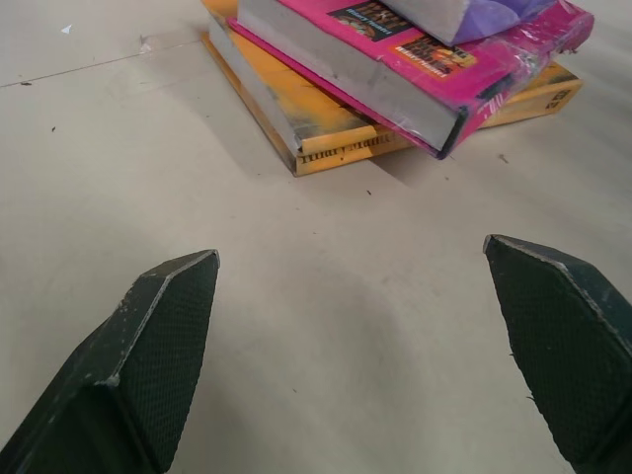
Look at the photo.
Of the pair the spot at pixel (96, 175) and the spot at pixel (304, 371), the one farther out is the spot at pixel (96, 175).
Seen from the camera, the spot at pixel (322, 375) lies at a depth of 13.2 centimetres.
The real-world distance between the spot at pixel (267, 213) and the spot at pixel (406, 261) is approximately 6.5 centimetres.
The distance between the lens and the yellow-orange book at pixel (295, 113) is 18.9 centimetres.
